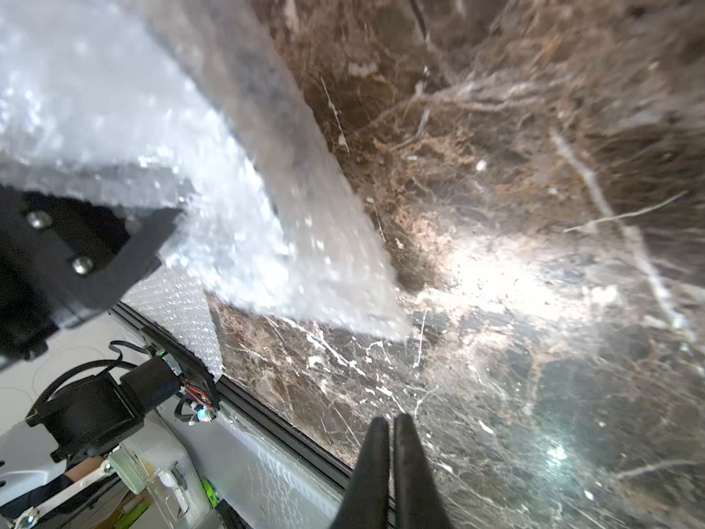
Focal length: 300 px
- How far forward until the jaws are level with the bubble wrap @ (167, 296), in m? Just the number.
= 0.253
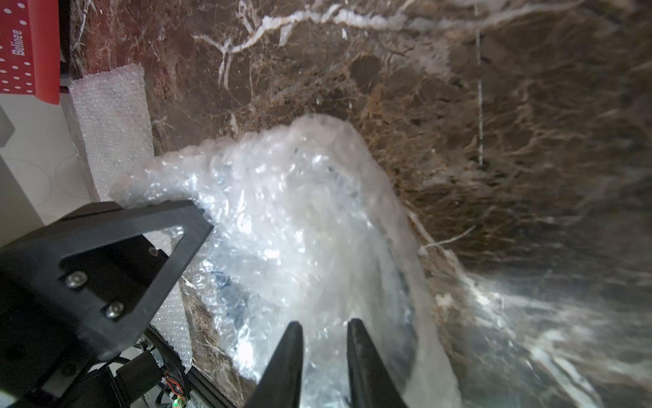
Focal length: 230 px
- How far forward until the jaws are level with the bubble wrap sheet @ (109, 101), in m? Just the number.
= 0.259
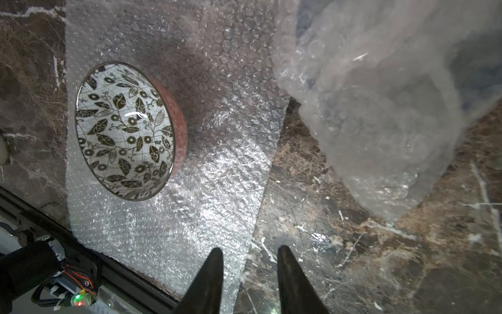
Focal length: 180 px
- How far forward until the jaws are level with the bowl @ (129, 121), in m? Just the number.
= 0.139
